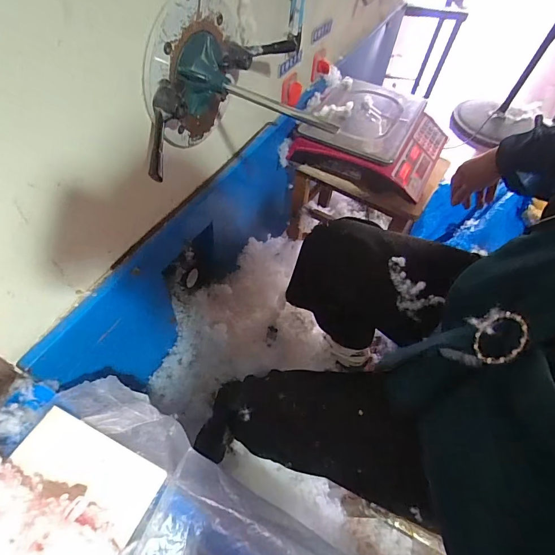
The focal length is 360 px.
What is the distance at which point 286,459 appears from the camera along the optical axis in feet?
1.646

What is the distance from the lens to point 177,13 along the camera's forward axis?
0.426 metres

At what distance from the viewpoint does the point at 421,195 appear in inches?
32.78

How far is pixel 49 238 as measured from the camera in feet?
1.420

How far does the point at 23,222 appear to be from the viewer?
38.7 centimetres

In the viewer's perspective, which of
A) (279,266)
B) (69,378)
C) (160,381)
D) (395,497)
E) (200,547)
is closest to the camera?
(200,547)

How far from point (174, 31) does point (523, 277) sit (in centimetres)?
46.3

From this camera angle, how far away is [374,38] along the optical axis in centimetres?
121.6

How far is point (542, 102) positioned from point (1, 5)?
8.008ft

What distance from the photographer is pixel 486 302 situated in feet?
0.874

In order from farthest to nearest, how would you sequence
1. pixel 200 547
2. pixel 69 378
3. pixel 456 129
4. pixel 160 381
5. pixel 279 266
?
pixel 456 129 → pixel 279 266 → pixel 160 381 → pixel 69 378 → pixel 200 547

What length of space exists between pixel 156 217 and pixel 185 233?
0.081m

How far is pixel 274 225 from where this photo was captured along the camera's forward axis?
1174 mm

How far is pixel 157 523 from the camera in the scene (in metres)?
0.394

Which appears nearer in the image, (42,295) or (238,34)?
(42,295)

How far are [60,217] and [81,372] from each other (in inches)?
10.17

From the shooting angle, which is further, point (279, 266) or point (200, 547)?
point (279, 266)

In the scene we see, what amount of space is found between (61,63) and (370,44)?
117.1cm

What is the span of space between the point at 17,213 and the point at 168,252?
27.7 centimetres

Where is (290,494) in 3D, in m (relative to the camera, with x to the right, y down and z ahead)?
(0.028, 0.478, 0.785)

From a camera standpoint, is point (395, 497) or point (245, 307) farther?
point (245, 307)

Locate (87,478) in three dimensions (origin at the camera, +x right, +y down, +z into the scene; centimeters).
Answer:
(-21.9, 23.2, 41.2)

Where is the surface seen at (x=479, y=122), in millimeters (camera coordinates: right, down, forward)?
(1065, -814, 1882)
